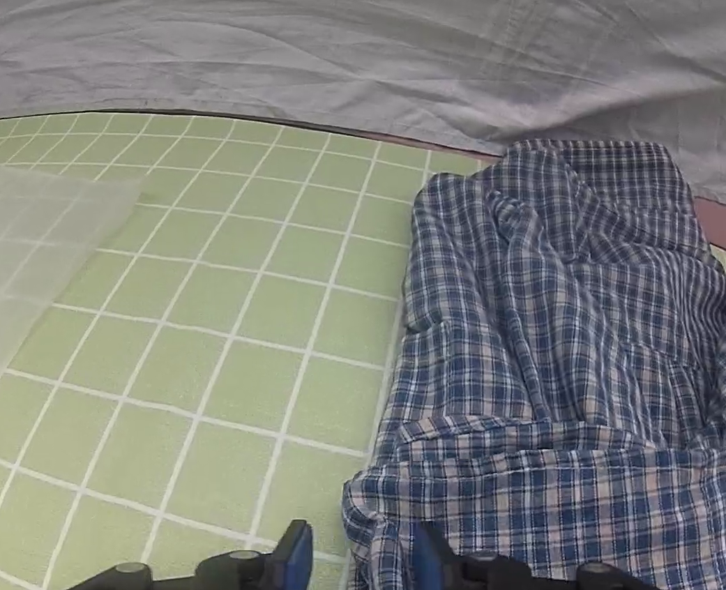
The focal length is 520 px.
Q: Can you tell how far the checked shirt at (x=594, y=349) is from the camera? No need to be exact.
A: 196 millimeters
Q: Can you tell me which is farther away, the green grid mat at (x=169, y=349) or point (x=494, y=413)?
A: The green grid mat at (x=169, y=349)
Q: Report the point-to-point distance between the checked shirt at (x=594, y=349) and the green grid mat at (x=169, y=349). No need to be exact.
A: 184 millimeters
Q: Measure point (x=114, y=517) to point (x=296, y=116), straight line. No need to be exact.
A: 319 millimeters
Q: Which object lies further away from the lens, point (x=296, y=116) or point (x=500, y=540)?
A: Point (x=296, y=116)
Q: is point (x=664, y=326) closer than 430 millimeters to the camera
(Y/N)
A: Y
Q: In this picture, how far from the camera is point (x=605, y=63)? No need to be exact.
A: 326 millimeters
